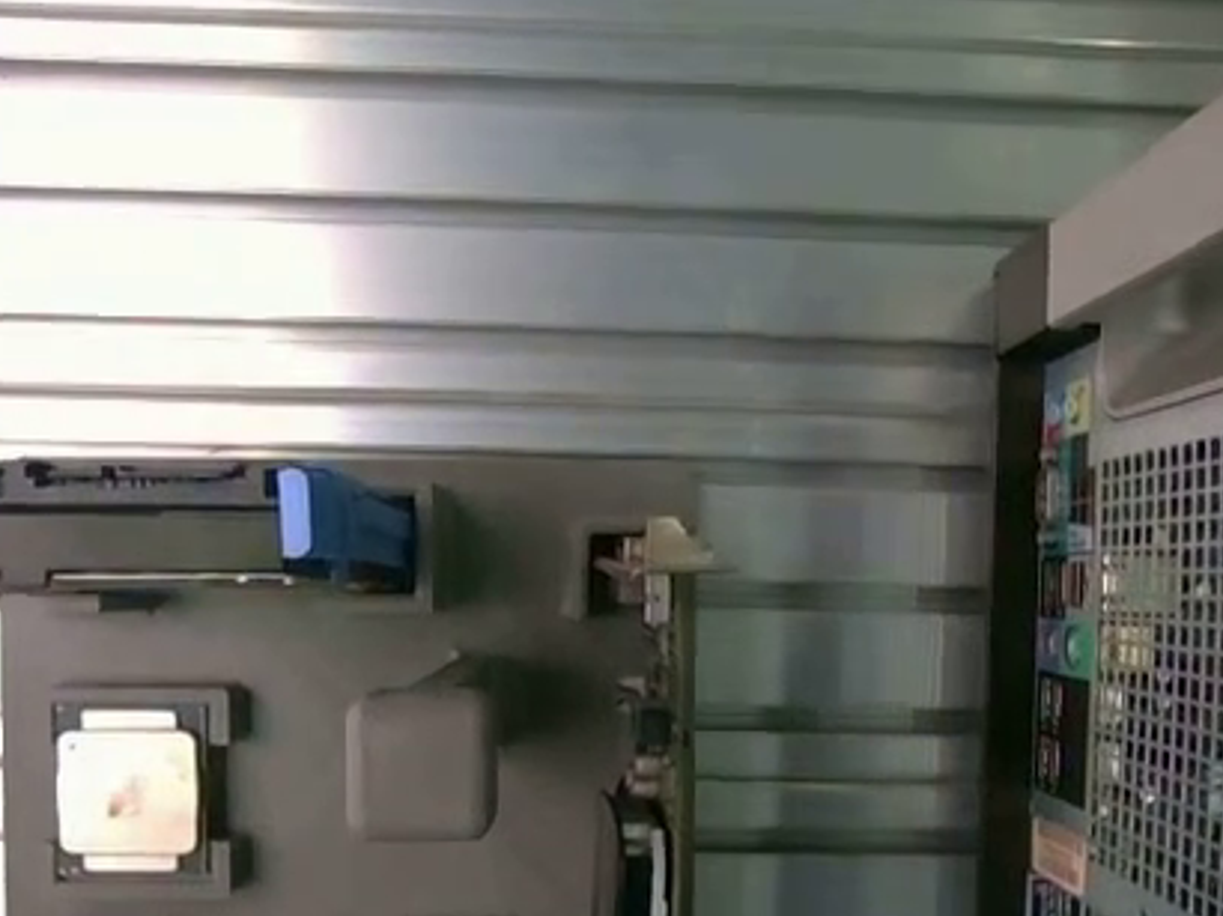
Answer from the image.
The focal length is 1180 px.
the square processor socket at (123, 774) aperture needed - 1.7 inches
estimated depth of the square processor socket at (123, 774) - 13.9 inches
